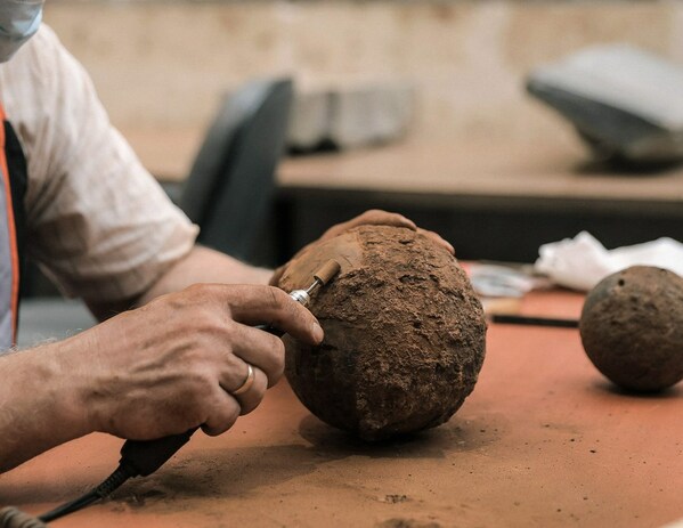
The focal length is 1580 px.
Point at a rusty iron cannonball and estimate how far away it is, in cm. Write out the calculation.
Location: (387, 333)
Endpoints: (384, 226), (387, 438)
Span in the image = √((387 − 384)² + (438 − 226)²) = 212 px
Real span ≈ 14.3 cm
Distance from the camera = focal length × real span ÷ span in the image = 1580 × 14.3 ÷ 212 = 106.6 cm
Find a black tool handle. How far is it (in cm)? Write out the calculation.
Location: (151, 453)
Endpoints: (120, 464), (198, 428)
Span in the image = √((198 − 120)² + (464 − 428)²) = 86 px
Real span ≈ 5.4 cm
Distance from the camera = focal length × real span ÷ span in the image = 1580 × 5.4 ÷ 86 = 99.2 cm
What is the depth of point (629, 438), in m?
1.096
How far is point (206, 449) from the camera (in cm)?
107.0
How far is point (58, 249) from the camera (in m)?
1.397
